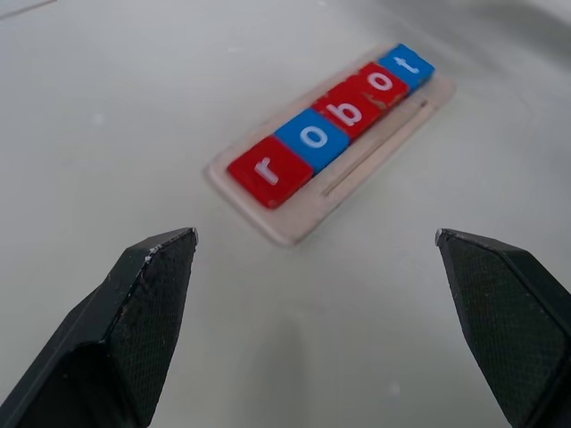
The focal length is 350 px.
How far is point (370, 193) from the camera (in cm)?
17.1
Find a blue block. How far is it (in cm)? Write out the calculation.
Location: (316, 140)
Edge pixels: (293, 119), (335, 157)
Size in pixels = √((335 − 293)² + (157 − 119)²) = 57 px
Actual size ≈ 3.1 cm
Distance from the camera = focal length × actual size ÷ size in pixels = 350 × 3.1 ÷ 57 = 19.0 cm
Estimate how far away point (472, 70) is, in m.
0.230
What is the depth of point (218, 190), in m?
0.160
